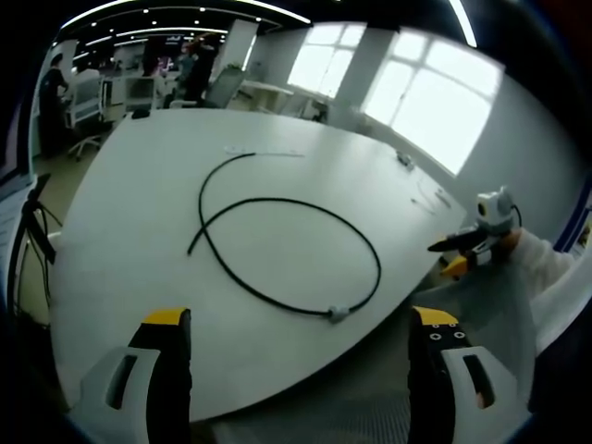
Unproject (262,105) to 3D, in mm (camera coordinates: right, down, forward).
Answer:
(-701, -2249, 3206)

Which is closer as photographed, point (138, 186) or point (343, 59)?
point (138, 186)

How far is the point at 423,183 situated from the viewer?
3.958ft

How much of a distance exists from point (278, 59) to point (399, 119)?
3502mm

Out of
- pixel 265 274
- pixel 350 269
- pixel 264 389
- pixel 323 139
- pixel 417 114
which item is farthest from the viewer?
pixel 417 114

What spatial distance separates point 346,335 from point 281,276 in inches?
5.43

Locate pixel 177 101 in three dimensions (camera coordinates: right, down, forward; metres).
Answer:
(-0.954, -0.960, 1.087)

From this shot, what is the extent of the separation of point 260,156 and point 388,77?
2.710 m

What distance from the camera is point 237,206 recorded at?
1.254ft

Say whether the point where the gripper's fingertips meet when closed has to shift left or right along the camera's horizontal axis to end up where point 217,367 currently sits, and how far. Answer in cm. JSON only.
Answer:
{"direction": "left", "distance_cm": 9.8}

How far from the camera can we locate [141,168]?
1.168 ft

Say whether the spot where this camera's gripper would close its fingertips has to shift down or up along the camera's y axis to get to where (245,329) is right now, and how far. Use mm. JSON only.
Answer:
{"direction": "down", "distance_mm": 77}

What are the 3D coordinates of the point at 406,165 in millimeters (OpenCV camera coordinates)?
(908, -495, 1422)

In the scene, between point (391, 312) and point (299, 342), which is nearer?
point (299, 342)

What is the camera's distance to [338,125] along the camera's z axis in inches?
58.67

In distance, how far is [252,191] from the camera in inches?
17.23

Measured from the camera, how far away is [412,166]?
140.6cm

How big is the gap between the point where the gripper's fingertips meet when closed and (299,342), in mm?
150

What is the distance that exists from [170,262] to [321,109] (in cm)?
317.5

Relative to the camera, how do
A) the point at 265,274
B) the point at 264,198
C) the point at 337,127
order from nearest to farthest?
the point at 265,274 → the point at 264,198 → the point at 337,127

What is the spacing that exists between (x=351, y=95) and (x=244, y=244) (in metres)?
3.129

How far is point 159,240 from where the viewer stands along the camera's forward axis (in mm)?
258

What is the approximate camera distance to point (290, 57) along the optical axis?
3236mm

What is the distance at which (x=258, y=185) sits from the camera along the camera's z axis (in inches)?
18.19

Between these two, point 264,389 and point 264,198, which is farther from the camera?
point 264,198

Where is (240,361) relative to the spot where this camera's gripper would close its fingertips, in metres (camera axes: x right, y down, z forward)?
(-0.074, 0.106, 0.069)

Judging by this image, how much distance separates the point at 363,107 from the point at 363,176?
7.804ft
